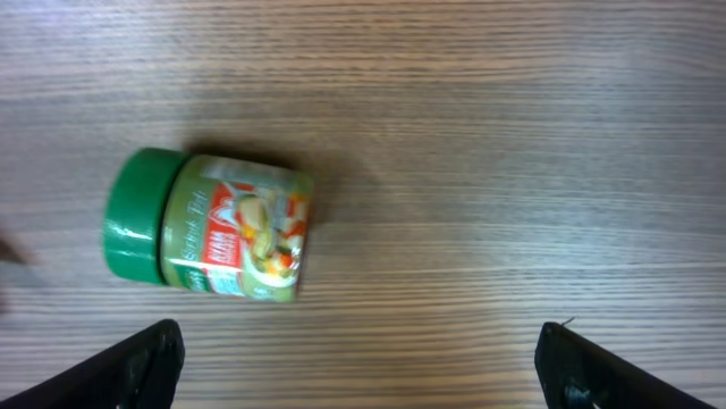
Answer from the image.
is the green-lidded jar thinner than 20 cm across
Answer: Yes
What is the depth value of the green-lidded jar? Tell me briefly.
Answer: 16.0 cm, roughly.
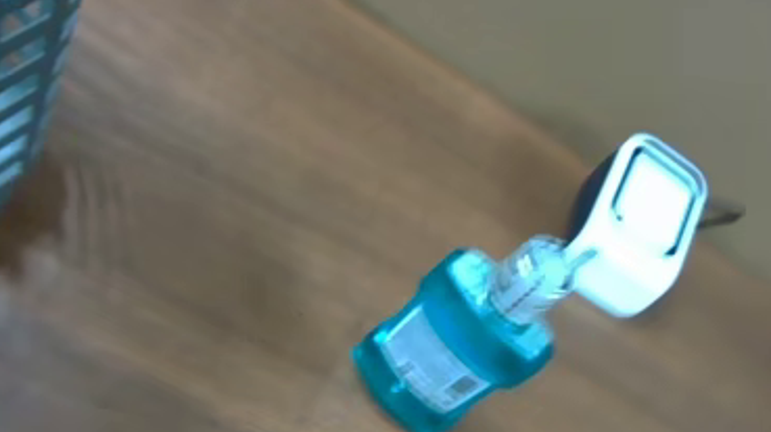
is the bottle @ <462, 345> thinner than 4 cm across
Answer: No
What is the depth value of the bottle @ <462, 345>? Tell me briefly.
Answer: 35.5 cm, roughly.
